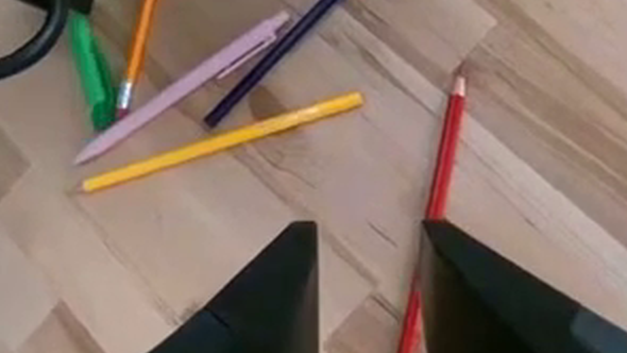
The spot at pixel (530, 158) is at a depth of 323 mm.
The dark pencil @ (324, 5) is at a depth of 351 mm.
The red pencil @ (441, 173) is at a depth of 331 mm.
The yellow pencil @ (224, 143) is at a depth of 361 mm.
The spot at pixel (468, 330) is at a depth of 83 mm.
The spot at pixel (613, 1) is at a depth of 318 mm.
